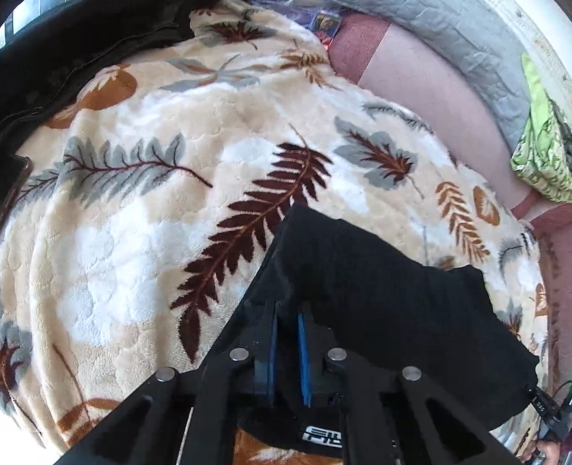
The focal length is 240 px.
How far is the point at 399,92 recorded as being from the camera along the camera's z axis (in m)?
0.430

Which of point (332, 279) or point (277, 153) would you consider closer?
point (332, 279)

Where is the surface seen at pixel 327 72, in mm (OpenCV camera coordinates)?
(80, -312, 390)

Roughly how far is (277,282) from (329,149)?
182 mm

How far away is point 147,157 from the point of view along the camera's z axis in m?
0.167

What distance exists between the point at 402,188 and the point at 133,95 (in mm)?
341

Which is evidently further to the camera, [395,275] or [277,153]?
[277,153]

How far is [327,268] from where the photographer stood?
154 mm

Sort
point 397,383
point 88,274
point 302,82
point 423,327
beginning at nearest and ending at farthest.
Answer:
point 397,383
point 88,274
point 423,327
point 302,82

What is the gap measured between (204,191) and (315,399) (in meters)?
0.163

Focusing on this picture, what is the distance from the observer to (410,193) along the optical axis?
0.284m

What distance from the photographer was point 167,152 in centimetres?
17.2

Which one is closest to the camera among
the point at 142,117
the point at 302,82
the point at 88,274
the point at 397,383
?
the point at 397,383

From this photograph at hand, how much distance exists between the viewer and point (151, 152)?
169 millimetres

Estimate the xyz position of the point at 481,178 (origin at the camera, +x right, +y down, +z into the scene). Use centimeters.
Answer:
(52.4, -15.3, 47.6)

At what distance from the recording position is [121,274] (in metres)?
0.127

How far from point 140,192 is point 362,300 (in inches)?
7.00

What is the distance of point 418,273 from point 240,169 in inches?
6.93

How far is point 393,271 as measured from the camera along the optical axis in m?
0.172

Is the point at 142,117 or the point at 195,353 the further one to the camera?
the point at 142,117

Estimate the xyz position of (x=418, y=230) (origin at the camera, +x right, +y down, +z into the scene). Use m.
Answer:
(0.157, -0.004, 0.257)

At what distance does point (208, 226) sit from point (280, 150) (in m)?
0.110

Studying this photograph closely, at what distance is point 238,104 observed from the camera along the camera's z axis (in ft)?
0.681
